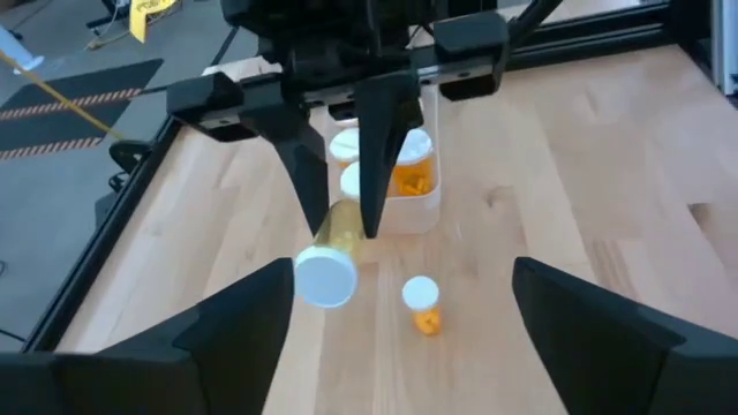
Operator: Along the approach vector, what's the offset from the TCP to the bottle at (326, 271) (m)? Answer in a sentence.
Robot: The remaining forward travel before the fingers are even with the bottle at (326, 271) is 0.034 m.
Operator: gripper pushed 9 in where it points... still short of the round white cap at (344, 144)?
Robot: yes
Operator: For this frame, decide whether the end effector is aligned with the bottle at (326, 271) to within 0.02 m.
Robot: no
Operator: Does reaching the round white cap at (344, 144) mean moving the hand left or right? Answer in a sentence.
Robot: Compared with the jaws, the round white cap at (344, 144) is off to the left.
